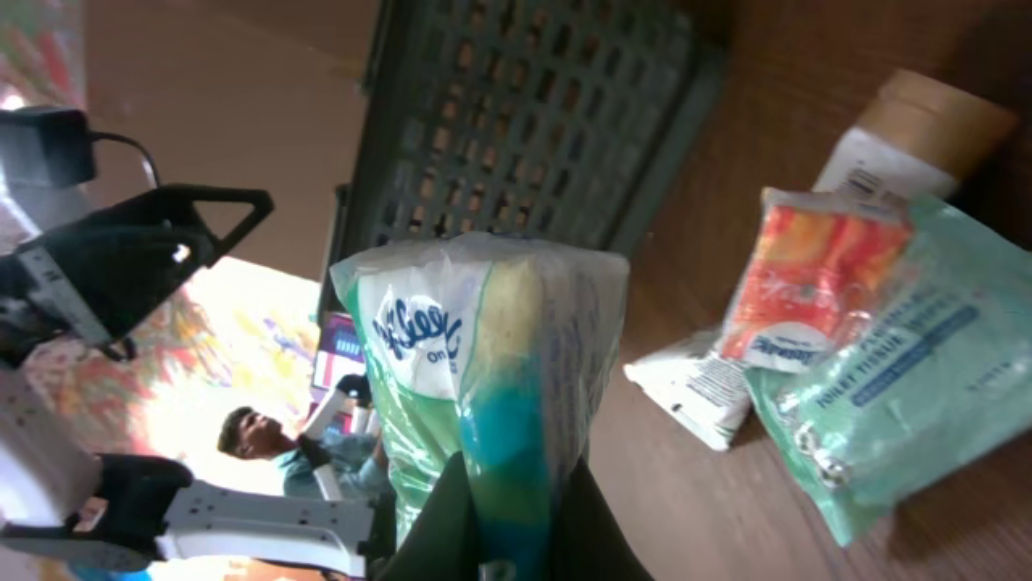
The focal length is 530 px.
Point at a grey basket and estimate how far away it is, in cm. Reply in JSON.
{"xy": [542, 99], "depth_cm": 43.8}
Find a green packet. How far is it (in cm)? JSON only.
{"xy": [915, 401], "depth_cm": 17.9}
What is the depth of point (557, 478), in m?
0.074
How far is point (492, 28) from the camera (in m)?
0.404
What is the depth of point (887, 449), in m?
0.188
